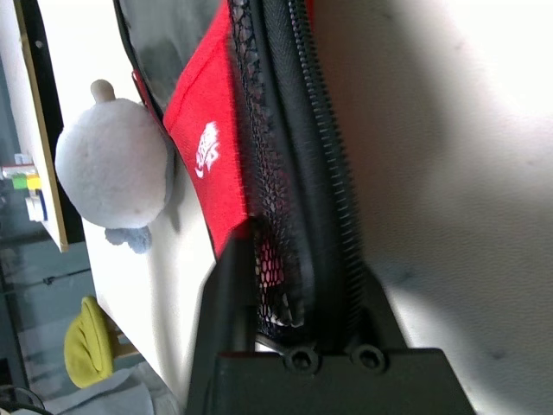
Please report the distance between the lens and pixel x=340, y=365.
about 0.064 meters

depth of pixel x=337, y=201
about 0.086 meters

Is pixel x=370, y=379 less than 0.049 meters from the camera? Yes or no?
no

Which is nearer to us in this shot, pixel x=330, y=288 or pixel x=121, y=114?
pixel x=330, y=288

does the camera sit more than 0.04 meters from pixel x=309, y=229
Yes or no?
yes

